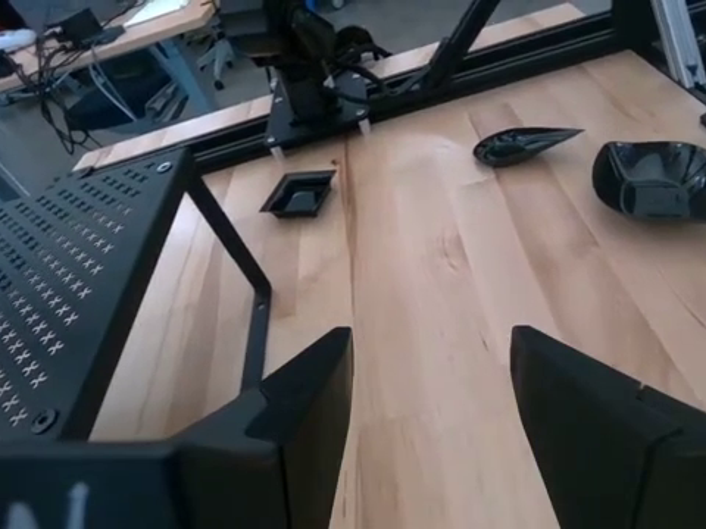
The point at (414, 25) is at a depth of 3029 millimeters.
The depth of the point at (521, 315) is 307 millimeters.
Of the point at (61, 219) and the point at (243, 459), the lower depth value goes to the point at (243, 459).
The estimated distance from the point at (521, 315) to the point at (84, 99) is 2475 millimeters.
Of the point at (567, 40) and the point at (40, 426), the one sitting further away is the point at (567, 40).
